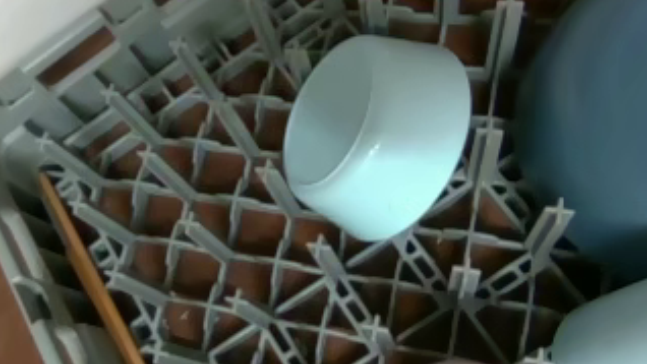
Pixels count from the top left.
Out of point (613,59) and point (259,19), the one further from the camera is point (259,19).
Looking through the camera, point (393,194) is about 35.2 cm away.
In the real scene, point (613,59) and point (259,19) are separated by 20.3 cm, point to point.
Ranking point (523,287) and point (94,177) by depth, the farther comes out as point (94,177).
